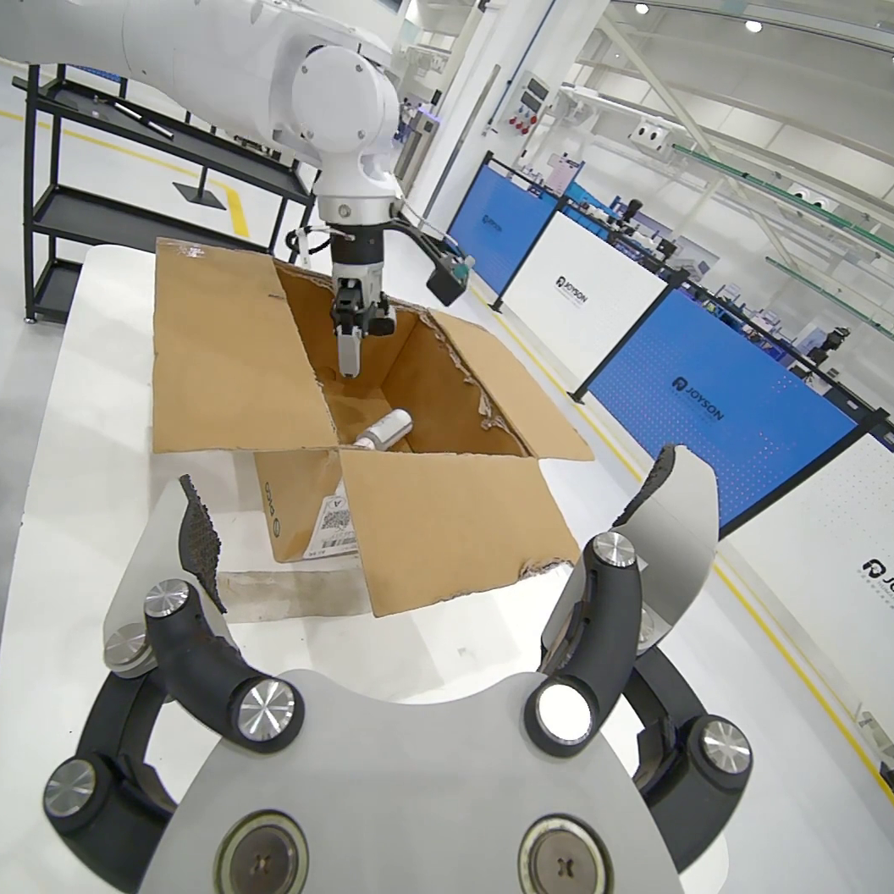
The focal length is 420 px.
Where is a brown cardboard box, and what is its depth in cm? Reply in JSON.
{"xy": [452, 513], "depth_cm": 32.7}
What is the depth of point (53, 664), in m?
0.28
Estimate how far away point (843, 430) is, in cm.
207.2
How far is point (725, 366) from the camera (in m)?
2.58
